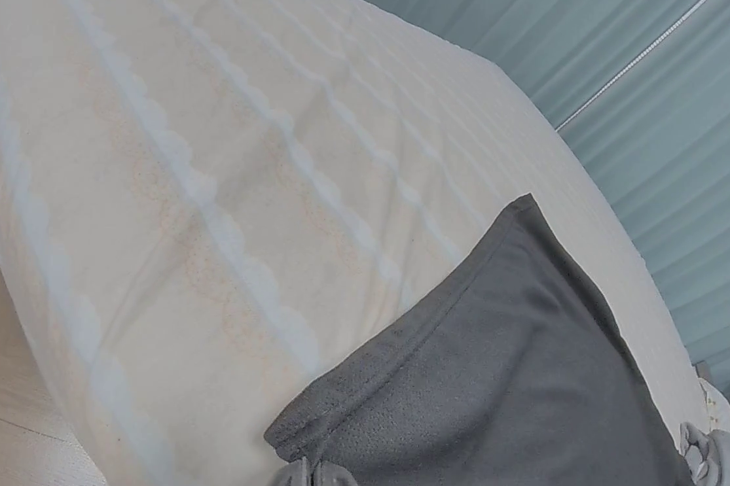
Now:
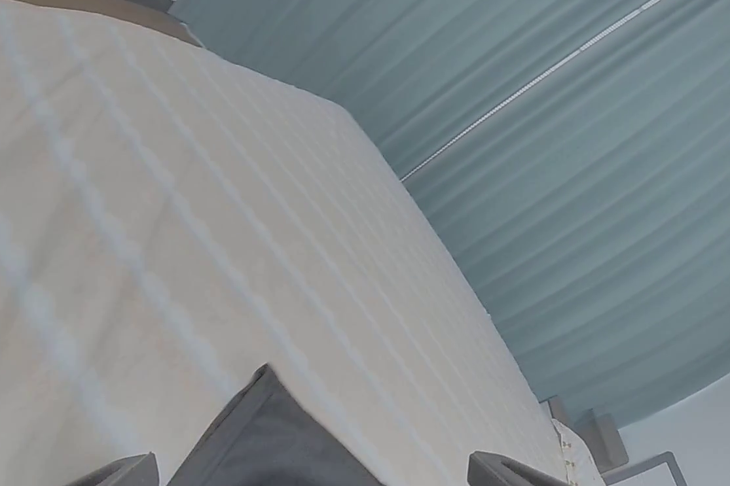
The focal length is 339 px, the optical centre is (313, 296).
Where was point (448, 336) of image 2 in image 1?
[613, 251]
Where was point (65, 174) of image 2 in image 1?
[388, 74]
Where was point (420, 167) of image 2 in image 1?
[570, 119]
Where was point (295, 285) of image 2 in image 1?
[516, 168]
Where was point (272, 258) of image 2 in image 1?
[499, 148]
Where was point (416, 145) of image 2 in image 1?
[563, 98]
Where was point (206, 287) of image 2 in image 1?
[476, 150]
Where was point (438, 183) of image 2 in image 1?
[587, 136]
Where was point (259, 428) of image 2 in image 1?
[525, 224]
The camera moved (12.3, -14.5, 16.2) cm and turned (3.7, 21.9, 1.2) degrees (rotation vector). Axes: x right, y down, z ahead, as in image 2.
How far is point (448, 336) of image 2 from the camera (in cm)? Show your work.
Match in image 1: (613, 251)
Lens distortion: too large to triangulate
Depth ~ 64.6 cm
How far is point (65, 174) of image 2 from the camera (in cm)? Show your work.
Match in image 1: (388, 74)
Lens distortion: too large to triangulate
Depth ~ 20.4 cm
